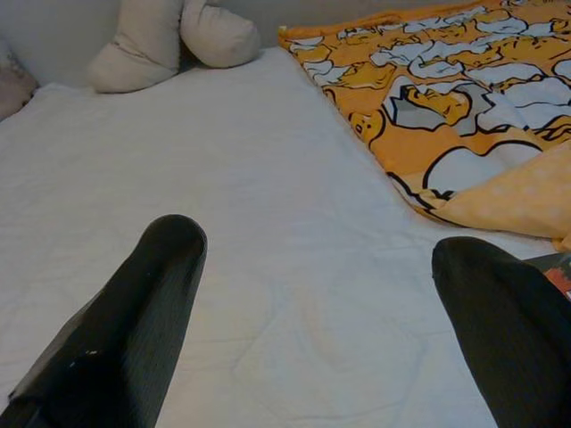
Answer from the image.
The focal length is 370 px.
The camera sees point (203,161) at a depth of 23 inches.
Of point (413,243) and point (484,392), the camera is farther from point (413,243).
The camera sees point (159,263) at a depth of 3 inches.
